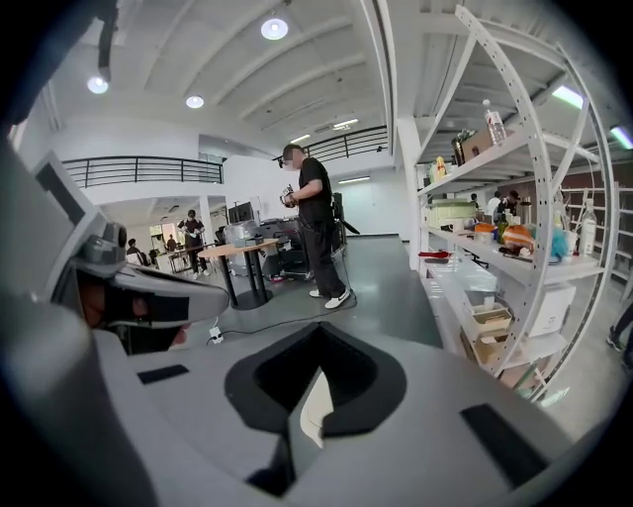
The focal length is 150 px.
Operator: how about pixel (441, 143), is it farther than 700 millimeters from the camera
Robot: yep
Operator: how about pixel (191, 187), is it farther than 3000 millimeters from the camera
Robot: yep
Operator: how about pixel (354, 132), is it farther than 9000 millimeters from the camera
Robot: nope
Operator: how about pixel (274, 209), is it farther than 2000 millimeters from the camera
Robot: yep
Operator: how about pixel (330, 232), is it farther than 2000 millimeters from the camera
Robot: nope
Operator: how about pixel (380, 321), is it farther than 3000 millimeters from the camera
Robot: nope
